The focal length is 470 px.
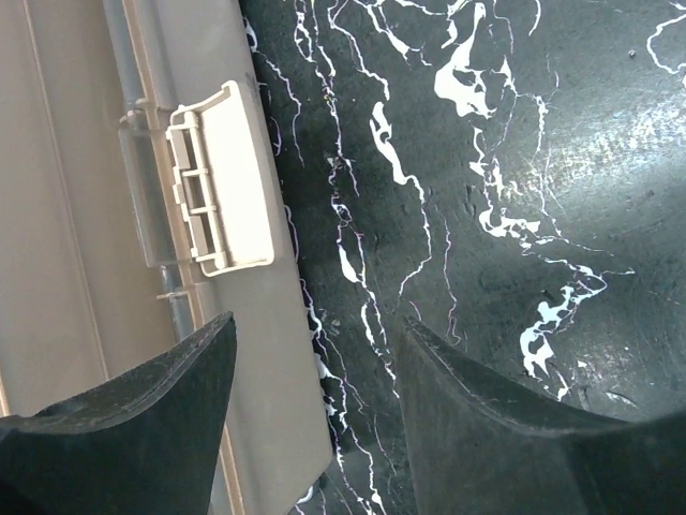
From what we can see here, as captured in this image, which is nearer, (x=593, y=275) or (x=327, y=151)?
(x=593, y=275)

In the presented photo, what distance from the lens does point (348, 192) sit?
1.005 ft

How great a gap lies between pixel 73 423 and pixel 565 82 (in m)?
0.247

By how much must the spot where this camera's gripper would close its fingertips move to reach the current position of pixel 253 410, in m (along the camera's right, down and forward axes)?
(-0.042, 0.067, 0.113)

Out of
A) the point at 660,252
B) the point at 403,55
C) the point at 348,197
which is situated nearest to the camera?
the point at 660,252

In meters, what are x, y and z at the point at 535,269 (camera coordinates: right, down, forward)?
(0.101, 0.007, 0.250)

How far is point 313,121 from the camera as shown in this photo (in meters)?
0.314

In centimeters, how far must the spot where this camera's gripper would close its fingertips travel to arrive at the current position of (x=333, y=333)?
18.4

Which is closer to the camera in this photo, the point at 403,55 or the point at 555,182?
the point at 555,182

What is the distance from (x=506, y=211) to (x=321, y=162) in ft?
0.413

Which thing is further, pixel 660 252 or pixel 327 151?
pixel 327 151

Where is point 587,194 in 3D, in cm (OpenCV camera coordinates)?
(11.9, -3.1, 23.2)

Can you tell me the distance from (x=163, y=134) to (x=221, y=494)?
18.9 cm

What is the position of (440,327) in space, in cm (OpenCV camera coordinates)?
(5.8, 4.3, 28.4)

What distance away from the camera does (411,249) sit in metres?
0.288

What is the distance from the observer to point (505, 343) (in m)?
0.264

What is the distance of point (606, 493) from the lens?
4.7 centimetres

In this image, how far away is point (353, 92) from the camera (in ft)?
0.967

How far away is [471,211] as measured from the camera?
0.868 feet

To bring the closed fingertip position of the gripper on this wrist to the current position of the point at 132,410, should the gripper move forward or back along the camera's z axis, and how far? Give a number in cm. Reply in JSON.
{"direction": "back", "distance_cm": 7.8}

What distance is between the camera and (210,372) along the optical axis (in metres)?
0.110

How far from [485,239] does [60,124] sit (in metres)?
0.229

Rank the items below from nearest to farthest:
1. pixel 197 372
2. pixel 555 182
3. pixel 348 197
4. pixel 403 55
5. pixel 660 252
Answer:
pixel 197 372 → pixel 660 252 → pixel 555 182 → pixel 403 55 → pixel 348 197

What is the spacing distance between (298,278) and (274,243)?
0.346 feet

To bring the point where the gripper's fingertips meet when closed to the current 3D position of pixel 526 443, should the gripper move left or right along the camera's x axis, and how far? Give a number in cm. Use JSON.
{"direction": "right", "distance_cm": 3.1}

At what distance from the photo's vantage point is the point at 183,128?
0.238 m

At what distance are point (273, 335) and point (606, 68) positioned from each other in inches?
8.90
